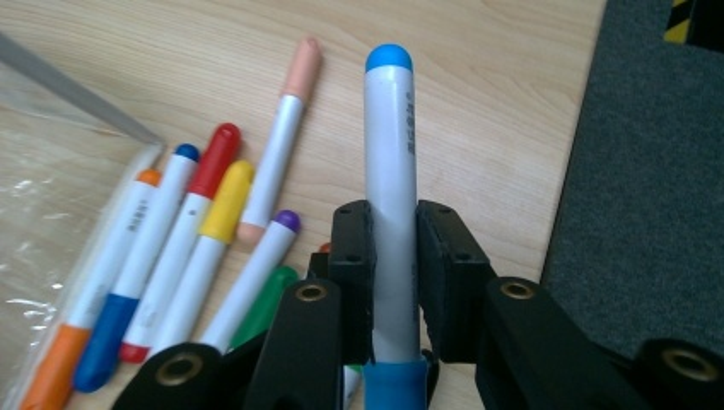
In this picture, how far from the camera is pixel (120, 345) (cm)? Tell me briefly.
Pixel (120, 345) appears at a camera distance of 18.6 cm.
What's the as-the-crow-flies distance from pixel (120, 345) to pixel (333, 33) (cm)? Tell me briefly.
Measured in 3D, the distance from pixel (120, 345) to pixel (333, 33) is 22.5 cm.
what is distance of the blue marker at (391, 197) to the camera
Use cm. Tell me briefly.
In this image, the depth of the blue marker at (391, 197) is roughly 10.7 cm.
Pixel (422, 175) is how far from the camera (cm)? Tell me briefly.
Measured from the camera, pixel (422, 175) is 22.1 cm away.
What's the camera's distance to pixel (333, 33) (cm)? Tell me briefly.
The z-distance from the camera to pixel (333, 33) is 25.2 cm.
